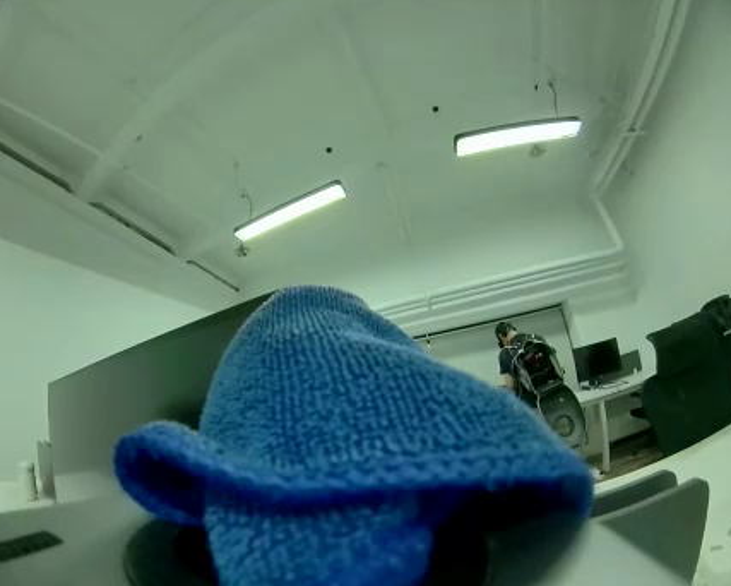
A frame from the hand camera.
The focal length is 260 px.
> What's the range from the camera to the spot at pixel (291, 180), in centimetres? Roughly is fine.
Estimated at 270cm.
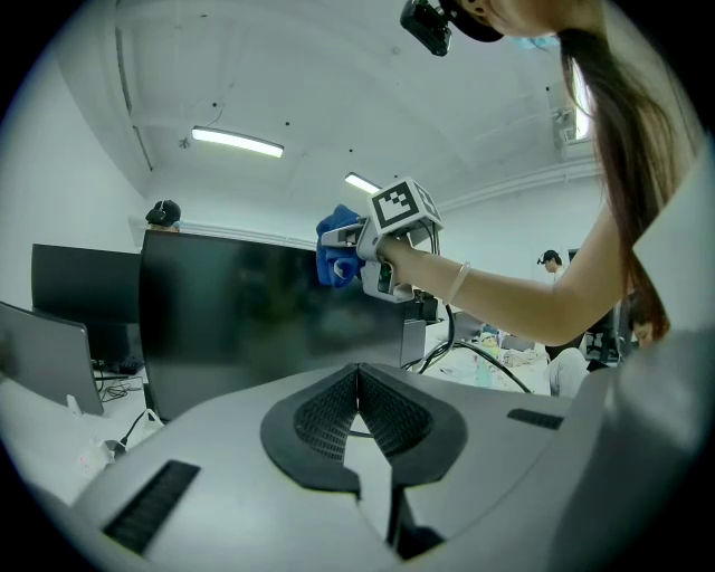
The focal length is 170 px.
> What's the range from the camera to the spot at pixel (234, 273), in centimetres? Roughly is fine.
Estimated at 25cm.
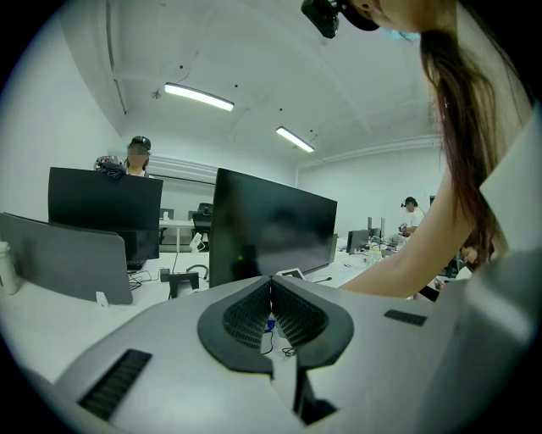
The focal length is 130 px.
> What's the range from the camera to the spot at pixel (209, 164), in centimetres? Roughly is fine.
Estimated at 267cm.
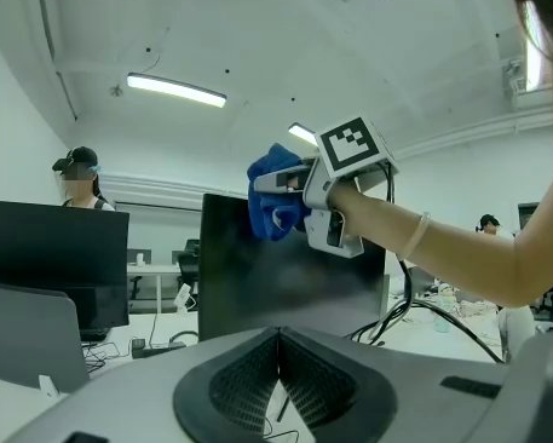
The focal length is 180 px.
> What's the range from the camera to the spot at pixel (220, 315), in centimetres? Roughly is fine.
Estimated at 28cm.
